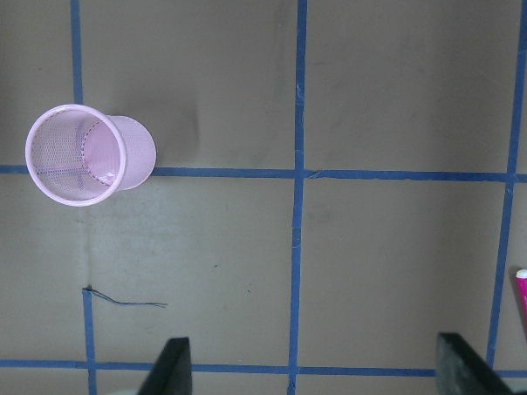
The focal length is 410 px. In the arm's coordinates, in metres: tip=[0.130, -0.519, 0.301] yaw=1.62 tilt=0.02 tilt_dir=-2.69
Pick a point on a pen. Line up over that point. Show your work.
Pen: pixel (524, 281)
Where the gripper would land: (294, 225)
Error right in the image ≈ 0.262 m
Error up in the image ≈ -0.071 m
Image right, in the arm's axes = (cos(yaw), sin(yaw)) = (cos(1.62), sin(1.62)) = (-0.049, 0.999)
Image up, in the arm's axes = (-sin(yaw), cos(yaw)) = (-0.999, -0.049)
Move = error right × image right + error up × image up = 0.262 × (-0.049, 0.999) + (-0.071) × (-0.999, -0.049) = (0.058, 0.265) m
New position = tip + move = (0.130, -0.519) + (0.058, 0.265) = (0.188, -0.254) m
Length of the move = √(0.058² + 0.265²) = 0.271 m
Lined up already (within 0.02 m)? 0.271 ≥ 0.02, so no
